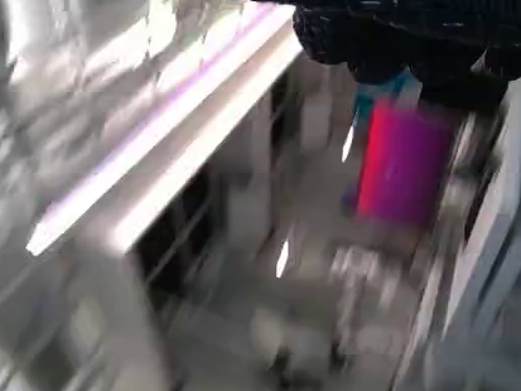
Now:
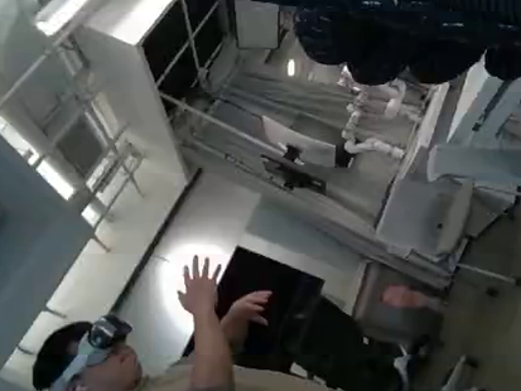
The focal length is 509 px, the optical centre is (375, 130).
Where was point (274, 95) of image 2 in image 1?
[264, 292]
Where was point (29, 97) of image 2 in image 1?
[8, 312]
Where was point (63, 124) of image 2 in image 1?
[39, 340]
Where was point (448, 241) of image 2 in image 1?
out of view
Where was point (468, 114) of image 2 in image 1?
[461, 307]
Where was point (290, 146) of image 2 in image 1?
[279, 355]
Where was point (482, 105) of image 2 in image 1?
[473, 297]
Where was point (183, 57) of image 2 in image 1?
[173, 258]
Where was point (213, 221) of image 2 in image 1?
out of view
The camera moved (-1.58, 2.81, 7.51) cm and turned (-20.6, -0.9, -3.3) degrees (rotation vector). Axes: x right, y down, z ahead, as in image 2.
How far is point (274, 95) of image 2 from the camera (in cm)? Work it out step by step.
Same point in image 1: (264, 292)
Lens distortion: small
With the camera's turn undone = (264, 292) rotated by (20.6, 0.9, 3.3) degrees = (274, 98)
Disparity in y = 98 - 95 = 3 px, too small to triangulate
Depth by eye ≈ 449.6 cm
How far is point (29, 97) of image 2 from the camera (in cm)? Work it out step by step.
Same point in image 1: (8, 312)
Lens distortion: small
With the camera's turn undone = (8, 312) rotated by (20.6, 0.9, 3.3) degrees = (34, 101)
Disparity in x = 34 - 29 = 5 px, too small to triangulate
Depth by eye ≈ 300.3 cm
